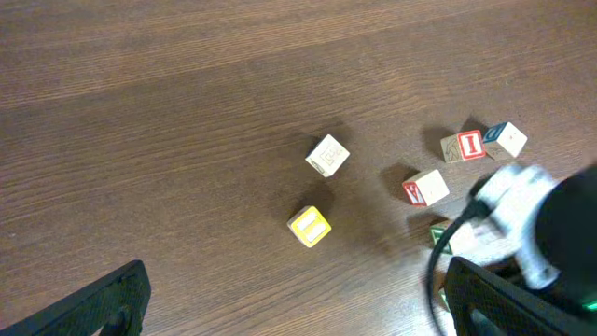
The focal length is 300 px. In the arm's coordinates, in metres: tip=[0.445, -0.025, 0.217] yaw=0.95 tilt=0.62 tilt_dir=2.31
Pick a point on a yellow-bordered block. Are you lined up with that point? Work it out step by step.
Yellow-bordered block: pixel (310, 227)
Where the gripper would land, going straight down: (266, 233)
Offset right in the picture ~ 0.041 m
Offset up in the picture ~ 0.008 m
Picture right, in the arm's axes = (cos(yaw), sin(yaw)) = (cos(0.95), sin(0.95)) = (0.582, 0.813)
Picture up, in the arm's axes = (-sin(yaw), cos(yaw)) = (-0.813, 0.582)
Move = offset right * picture right + offset up * picture up = 0.041 * (0.582, 0.813) + 0.008 * (-0.813, 0.582) = (0.017, 0.038) m
Target = tip + move = (0.445, -0.025) + (0.017, 0.038) = (0.462, 0.013) m
Length of the move = sqrt(0.017**2 + 0.038**2) = 0.042 m
Lined up (within 0.02 m)? 0.042 >= 0.02, so no
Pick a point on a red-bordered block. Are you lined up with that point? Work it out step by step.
Red-bordered block: pixel (469, 138)
Where the gripper would land, going straight down: (266, 233)
Offset right in the picture ~ 0.221 m
Offset up in the picture ~ 0.104 m
Picture right, in the arm's axes = (cos(yaw), sin(yaw)) = (cos(0.95), sin(0.95)) = (0.582, 0.813)
Picture up, in the arm's axes = (-sin(yaw), cos(yaw)) = (-0.813, 0.582)
Move = offset right * picture right + offset up * picture up = 0.221 * (0.582, 0.813) + 0.104 * (-0.813, 0.582) = (0.044, 0.240) m
Target = tip + move = (0.445, -0.025) + (0.044, 0.240) = (0.489, 0.215) m
Length of the move = sqrt(0.044**2 + 0.240**2) = 0.244 m
Lined up (within 0.02 m)? 0.244 >= 0.02, so no
